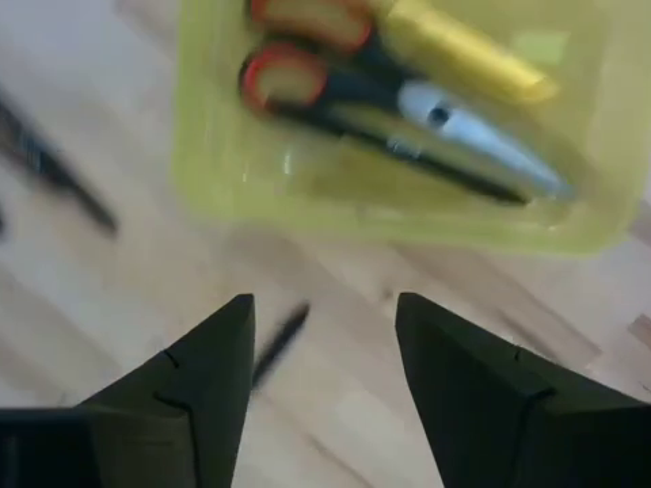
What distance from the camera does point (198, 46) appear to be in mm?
247

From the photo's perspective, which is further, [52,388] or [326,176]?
[52,388]

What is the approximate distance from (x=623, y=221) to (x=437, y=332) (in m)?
0.21

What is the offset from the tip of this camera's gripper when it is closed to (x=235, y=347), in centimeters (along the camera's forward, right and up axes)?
(-3.3, -1.8, 0.0)

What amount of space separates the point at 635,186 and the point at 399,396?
17.1cm

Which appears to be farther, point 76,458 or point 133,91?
point 133,91

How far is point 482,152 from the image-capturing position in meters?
0.24

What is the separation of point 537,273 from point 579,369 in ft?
0.20

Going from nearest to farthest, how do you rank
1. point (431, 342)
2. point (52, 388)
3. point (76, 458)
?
point (76, 458), point (431, 342), point (52, 388)

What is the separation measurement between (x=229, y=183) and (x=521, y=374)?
0.21 m

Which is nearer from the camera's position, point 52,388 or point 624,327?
point 624,327

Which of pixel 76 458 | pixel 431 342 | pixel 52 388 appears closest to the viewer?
pixel 76 458

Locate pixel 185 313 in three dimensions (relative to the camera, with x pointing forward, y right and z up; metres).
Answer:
(0.273, -0.089, -0.044)

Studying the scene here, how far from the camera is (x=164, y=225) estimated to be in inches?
10.44

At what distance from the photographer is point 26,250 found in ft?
0.90

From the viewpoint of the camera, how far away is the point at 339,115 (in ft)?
0.79

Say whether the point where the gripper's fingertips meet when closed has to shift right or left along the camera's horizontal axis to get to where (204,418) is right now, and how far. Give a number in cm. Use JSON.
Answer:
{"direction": "left", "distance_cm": 1.9}

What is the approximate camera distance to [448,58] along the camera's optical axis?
0.763ft

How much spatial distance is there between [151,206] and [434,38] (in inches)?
7.33

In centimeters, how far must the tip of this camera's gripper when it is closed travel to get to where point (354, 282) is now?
15.1

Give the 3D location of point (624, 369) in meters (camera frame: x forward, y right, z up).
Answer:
(0.255, 0.165, -0.070)

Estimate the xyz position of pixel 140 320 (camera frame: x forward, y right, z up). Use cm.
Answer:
(27.6, -12.0, -5.0)

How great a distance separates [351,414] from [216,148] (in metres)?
0.18

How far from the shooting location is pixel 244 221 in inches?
10.26

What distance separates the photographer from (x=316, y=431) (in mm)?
277

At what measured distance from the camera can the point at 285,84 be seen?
24.4 cm

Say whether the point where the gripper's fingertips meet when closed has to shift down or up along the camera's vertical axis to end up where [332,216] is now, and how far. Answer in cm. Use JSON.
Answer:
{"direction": "up", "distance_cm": 3.5}
